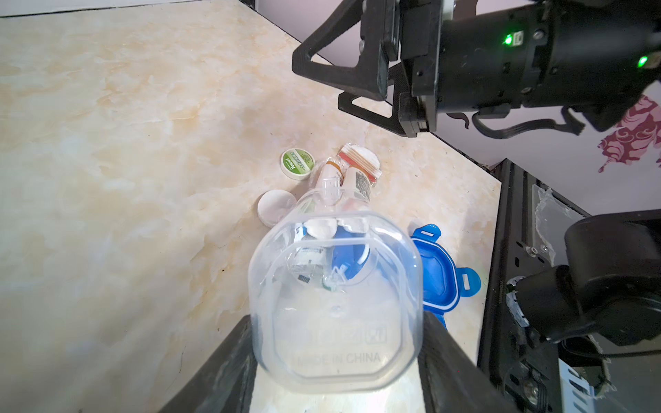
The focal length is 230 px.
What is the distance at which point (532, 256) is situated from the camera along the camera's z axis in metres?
0.349

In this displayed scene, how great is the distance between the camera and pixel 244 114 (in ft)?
1.116

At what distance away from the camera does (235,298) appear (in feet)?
0.684

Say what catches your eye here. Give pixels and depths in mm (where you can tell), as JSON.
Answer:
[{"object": "green-topped round tub", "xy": [297, 164], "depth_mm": 313}, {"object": "blue toothbrush", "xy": [348, 257]}, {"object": "clear canister", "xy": [335, 285]}, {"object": "clear-wrapped packet", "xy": [360, 161]}]

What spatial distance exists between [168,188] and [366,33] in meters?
0.237

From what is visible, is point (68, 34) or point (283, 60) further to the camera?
point (283, 60)

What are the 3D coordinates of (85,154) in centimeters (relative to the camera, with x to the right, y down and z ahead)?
(-25.4, -4.2, 23.6)

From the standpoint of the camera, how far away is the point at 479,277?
0.284 metres

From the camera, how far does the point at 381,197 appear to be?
0.333m

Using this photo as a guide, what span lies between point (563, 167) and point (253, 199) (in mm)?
594

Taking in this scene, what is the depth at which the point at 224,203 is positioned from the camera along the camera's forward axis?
25.4 centimetres

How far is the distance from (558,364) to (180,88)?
1.889ft

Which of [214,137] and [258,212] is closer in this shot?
[258,212]

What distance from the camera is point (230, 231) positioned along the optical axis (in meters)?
0.240

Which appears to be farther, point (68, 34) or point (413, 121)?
point (68, 34)

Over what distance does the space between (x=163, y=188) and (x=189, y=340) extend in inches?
5.73

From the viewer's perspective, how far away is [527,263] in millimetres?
338

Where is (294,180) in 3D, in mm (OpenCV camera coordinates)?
(-51, -22, 303)
